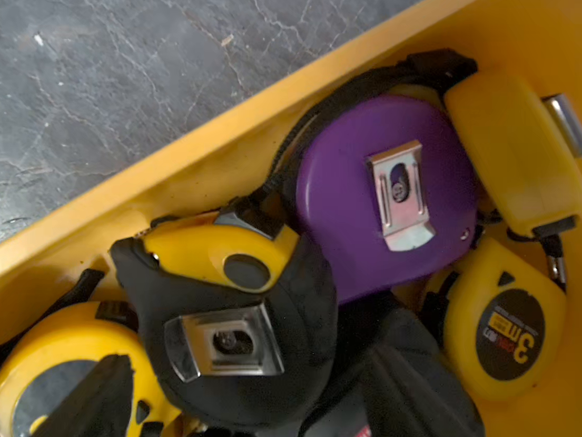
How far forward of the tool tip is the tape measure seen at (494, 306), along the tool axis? 4.2 cm in the pointing direction.
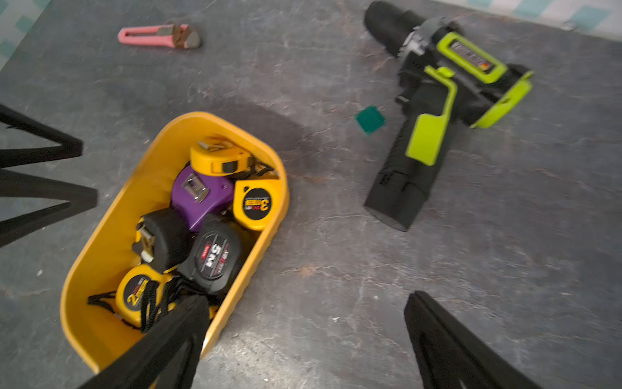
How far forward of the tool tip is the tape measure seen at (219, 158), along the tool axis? 16.8 cm in the pointing direction.
